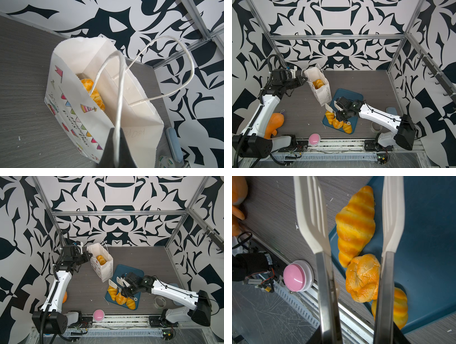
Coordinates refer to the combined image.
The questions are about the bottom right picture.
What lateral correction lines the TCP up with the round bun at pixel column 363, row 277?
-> Right by 1.1 cm
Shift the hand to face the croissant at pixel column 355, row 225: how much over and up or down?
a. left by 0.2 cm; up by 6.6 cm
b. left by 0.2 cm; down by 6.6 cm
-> a.
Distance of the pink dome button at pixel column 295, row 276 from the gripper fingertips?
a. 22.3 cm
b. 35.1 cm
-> a.
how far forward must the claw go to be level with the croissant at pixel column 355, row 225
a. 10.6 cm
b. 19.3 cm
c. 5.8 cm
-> a.
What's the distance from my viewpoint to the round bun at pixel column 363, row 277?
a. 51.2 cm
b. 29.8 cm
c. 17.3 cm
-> c.
